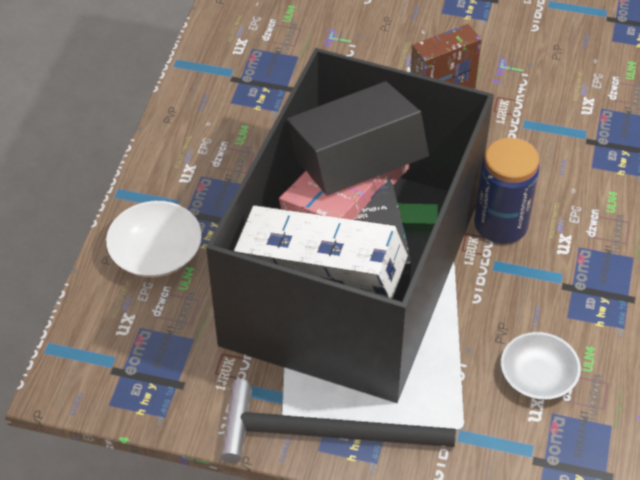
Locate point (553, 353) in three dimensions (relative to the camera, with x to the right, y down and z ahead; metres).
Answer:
(0.317, 0.154, 1.786)

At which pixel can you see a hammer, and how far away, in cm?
(317, 427), 169.8 cm

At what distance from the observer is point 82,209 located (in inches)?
108.69

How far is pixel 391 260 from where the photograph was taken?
1.63 metres

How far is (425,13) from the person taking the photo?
2220 millimetres

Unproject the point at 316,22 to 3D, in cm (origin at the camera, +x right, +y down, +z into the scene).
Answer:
(-0.6, -36.4, 220.7)

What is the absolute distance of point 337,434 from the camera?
1.70m

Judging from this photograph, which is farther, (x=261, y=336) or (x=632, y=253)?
(x=632, y=253)

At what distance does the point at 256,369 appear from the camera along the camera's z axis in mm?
1781

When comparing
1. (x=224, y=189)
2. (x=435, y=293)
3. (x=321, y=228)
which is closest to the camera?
(x=321, y=228)

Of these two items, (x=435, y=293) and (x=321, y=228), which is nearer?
(x=321, y=228)

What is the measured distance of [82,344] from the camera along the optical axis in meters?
1.81

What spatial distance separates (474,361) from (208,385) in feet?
1.19

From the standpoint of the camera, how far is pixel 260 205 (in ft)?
5.86

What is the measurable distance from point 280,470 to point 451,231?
0.39 metres

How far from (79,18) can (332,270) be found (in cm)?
170.4

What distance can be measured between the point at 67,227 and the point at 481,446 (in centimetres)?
129.3

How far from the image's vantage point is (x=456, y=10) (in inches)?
87.55
